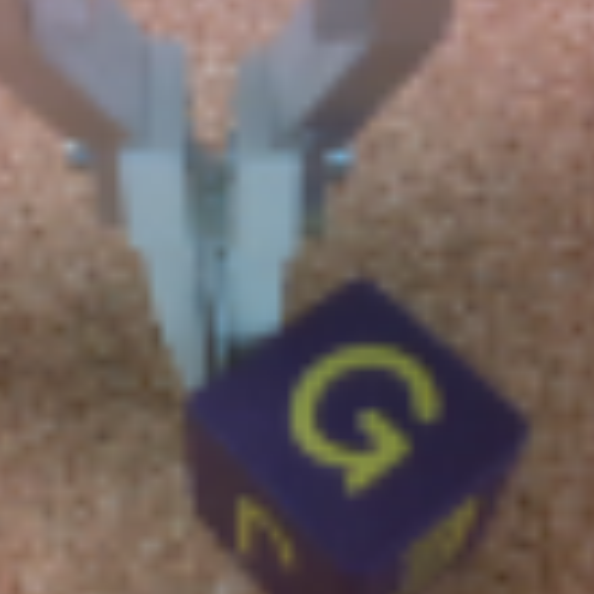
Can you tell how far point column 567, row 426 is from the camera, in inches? From the lens, point column 567, row 426 is about 7.5 inches away.
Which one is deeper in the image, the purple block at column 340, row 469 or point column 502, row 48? Of point column 502, row 48 and the purple block at column 340, row 469, the camera is farther from point column 502, row 48.
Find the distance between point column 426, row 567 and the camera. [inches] Point column 426, row 567 is at a depth of 6.3 inches.
